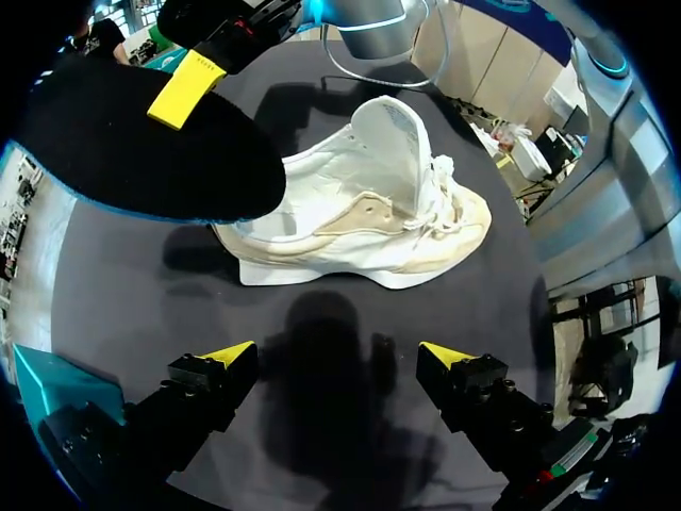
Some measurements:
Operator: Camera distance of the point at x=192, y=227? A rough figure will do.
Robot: The camera is 24cm from the point at x=192, y=227.
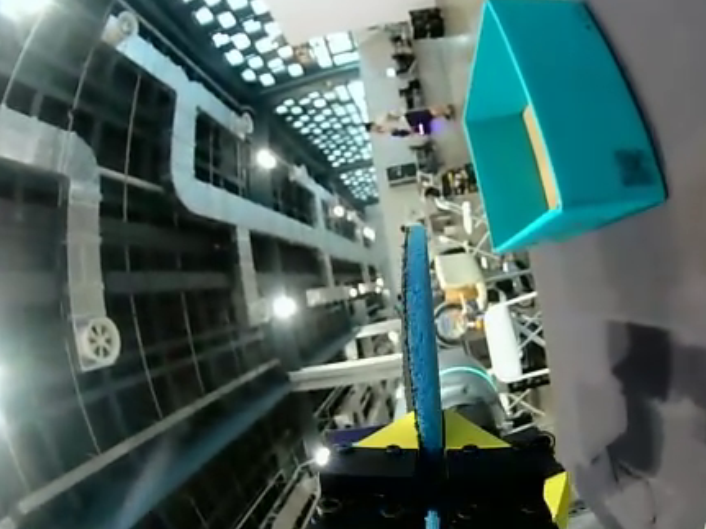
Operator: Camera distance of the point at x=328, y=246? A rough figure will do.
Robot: The camera is 766cm from the point at x=328, y=246.
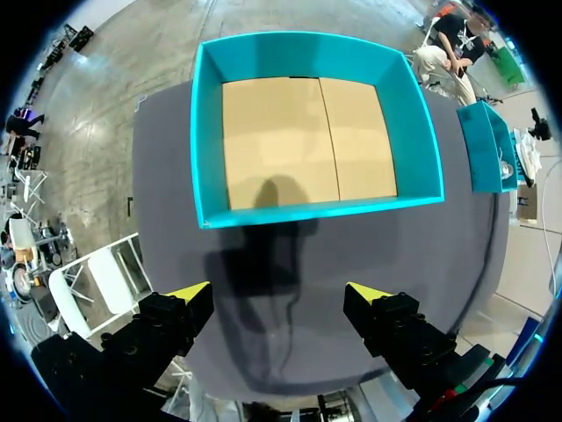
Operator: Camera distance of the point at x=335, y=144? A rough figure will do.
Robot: The camera is 34cm from the point at x=335, y=144.
